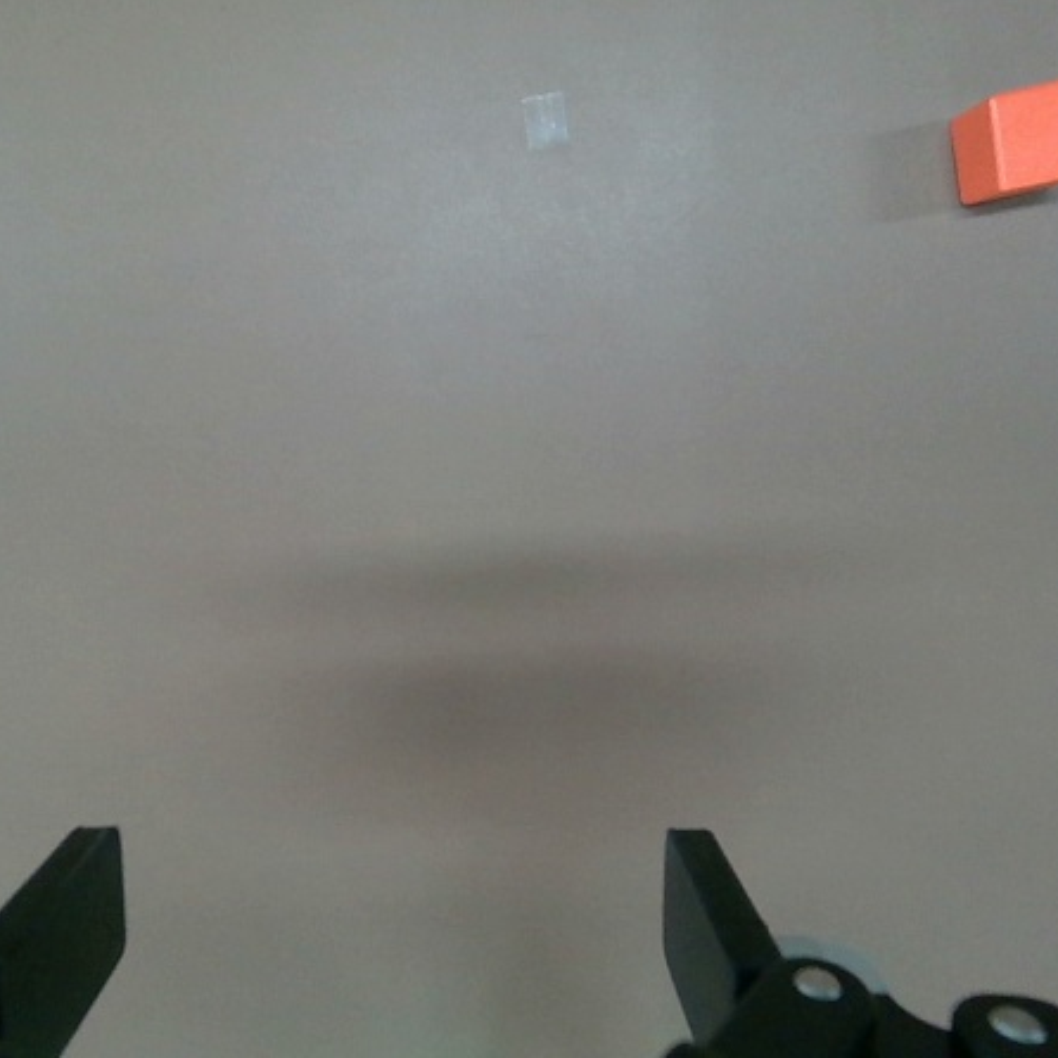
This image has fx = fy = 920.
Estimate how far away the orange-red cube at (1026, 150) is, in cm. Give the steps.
Actual size ≈ 5.3 cm
Opposite edges: (1012, 90), (1037, 191)
Size in the image = sqrt((1037 - 1012)^2 + (191 - 90)^2) = 104 px
Distance from the camera = focal length * actual size / size in the image = 920 * 5.3 / 104 = 46.9 cm
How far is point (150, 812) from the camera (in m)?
0.631
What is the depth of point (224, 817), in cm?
62.6
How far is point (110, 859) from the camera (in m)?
0.144
